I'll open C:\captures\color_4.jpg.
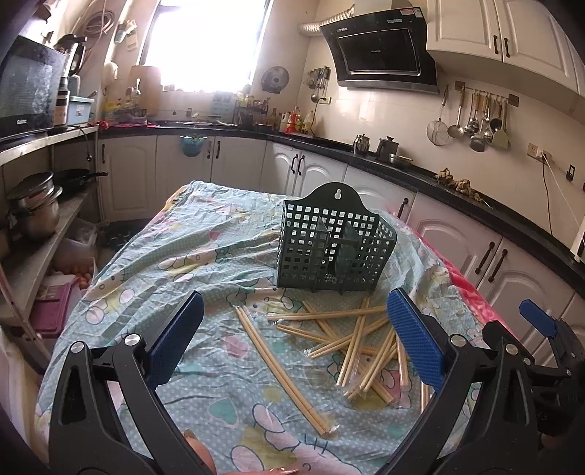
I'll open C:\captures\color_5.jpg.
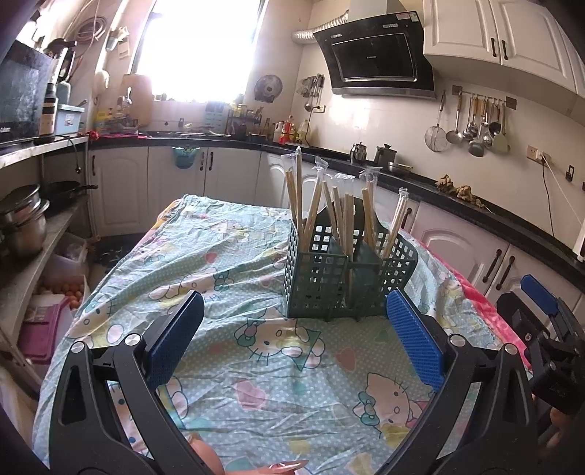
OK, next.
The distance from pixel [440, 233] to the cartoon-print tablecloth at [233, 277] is 72 centimeters.
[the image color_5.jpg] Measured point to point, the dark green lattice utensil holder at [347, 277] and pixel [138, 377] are 26 centimeters apart.
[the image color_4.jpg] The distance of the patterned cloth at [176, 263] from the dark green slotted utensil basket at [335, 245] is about 26 centimeters.
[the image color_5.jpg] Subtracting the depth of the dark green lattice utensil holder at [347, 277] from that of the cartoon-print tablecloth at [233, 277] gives 7 centimeters.
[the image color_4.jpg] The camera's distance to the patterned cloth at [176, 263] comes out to 34 centimeters.
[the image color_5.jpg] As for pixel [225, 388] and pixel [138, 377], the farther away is pixel [225, 388].
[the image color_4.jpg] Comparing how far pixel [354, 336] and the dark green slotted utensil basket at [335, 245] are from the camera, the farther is the dark green slotted utensil basket at [335, 245].
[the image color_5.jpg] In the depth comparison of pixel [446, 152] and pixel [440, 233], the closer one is pixel [440, 233].
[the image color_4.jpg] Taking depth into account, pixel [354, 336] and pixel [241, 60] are 234 centimeters apart.
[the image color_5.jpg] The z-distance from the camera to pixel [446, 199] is 64 centimeters.
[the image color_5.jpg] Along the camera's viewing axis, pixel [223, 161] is 146 centimeters out.
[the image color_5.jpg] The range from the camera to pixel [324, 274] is 27 centimeters.
